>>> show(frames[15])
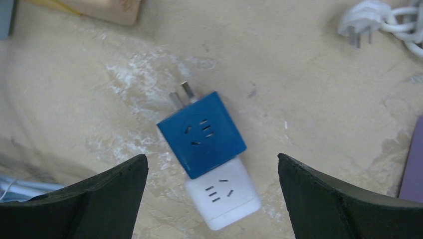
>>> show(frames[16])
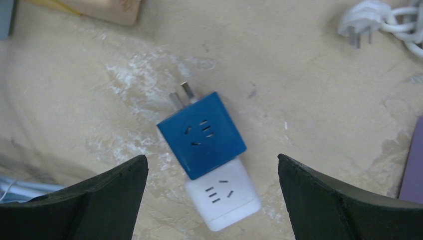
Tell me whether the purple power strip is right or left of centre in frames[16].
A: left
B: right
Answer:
B
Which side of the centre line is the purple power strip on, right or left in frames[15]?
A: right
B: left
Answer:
A
